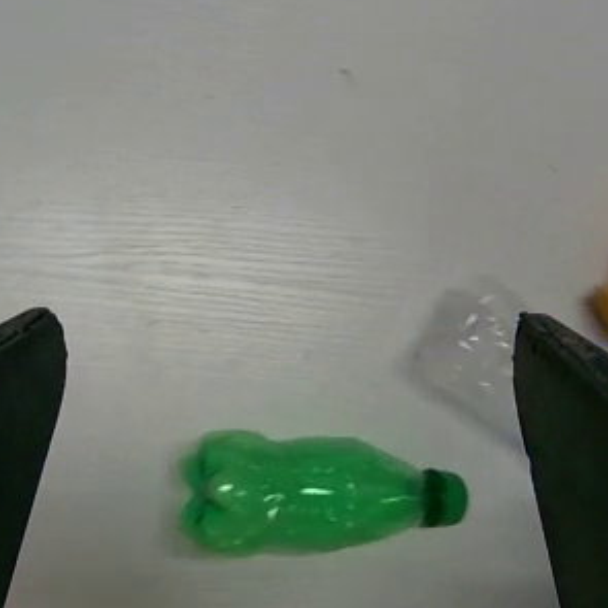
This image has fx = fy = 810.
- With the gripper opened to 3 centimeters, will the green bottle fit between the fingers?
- No.
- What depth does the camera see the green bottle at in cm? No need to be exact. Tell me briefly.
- The green bottle has a depth from the camera of 40 centimeters.
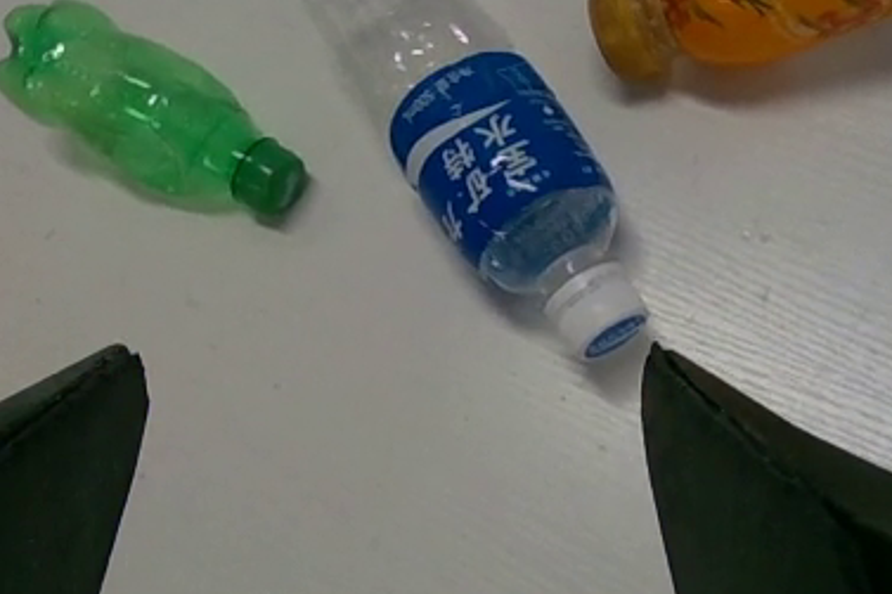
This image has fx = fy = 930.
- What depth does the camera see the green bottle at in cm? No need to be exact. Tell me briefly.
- The green bottle has a depth from the camera of 41 centimeters.
